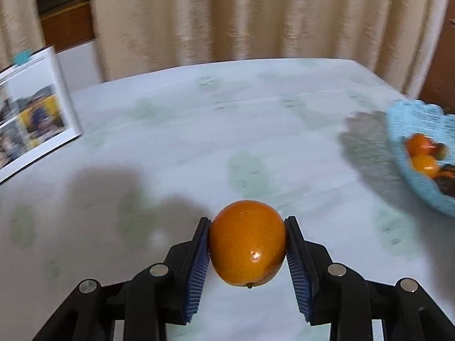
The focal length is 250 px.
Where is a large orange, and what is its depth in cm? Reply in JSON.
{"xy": [247, 236], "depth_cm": 9.7}
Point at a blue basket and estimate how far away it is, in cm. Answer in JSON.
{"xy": [408, 116], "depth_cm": 30.0}
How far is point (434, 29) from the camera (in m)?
0.920
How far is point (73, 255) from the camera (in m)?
0.175
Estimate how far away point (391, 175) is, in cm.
26.6
